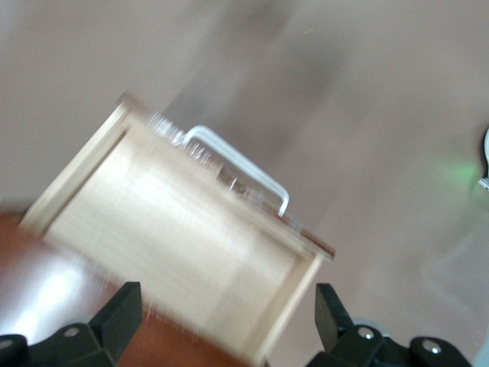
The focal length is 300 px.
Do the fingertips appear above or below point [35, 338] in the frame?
above
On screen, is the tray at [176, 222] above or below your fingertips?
above
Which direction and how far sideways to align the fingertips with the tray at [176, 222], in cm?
8.5 to the left
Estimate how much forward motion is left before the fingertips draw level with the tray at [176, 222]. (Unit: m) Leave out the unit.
0.232
